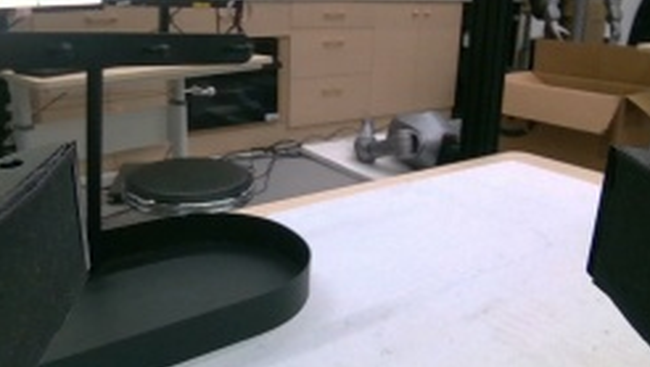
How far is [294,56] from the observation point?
10.296ft

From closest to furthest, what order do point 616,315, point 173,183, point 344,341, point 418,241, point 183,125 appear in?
point 344,341 → point 616,315 → point 418,241 → point 173,183 → point 183,125

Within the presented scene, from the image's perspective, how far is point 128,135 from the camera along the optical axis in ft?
6.633

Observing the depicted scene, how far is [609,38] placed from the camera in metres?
3.730

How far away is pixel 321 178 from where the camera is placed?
9.087 ft

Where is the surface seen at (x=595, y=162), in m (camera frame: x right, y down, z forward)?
(0.948, -0.078, 2.093)

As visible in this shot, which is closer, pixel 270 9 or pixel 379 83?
pixel 270 9

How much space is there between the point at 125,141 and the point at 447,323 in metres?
1.801

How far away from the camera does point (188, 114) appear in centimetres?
285.5

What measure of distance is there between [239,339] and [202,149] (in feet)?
8.777

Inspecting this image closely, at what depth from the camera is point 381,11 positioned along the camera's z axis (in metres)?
3.420

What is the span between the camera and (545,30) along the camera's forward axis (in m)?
3.675

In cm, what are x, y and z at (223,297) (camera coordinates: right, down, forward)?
(-7.7, 8.5, 43.5)

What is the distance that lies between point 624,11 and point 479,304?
397.2 cm

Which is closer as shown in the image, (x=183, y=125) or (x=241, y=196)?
(x=241, y=196)

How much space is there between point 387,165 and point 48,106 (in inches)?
61.06

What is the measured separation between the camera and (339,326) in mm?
408

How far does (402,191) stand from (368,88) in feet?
9.530

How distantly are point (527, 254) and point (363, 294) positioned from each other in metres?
0.168

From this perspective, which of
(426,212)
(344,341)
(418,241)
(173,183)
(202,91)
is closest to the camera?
(344,341)

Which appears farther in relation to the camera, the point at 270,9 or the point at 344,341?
the point at 270,9

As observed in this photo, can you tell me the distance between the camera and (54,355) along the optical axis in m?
0.359

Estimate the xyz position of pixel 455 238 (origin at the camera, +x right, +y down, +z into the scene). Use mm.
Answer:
(121, 51, 553)
